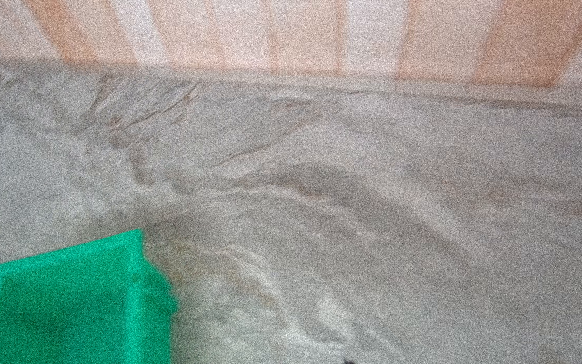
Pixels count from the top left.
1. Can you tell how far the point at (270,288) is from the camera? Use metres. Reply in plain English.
It's roughly 0.292 m from the lens.
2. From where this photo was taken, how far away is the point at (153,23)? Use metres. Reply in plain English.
It's 0.423 m away.
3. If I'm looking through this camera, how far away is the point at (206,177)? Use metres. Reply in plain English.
Somewhere near 0.350 m.
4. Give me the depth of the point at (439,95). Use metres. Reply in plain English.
Around 0.376 m.
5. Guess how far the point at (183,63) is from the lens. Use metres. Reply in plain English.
The camera is 0.466 m from the point at (183,63).
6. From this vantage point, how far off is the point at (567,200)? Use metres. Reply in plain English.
The depth is 0.310 m.
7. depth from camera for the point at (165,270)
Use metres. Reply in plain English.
It's roughly 0.305 m from the lens.
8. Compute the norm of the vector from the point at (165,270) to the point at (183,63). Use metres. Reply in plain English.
The distance is about 0.281 m.
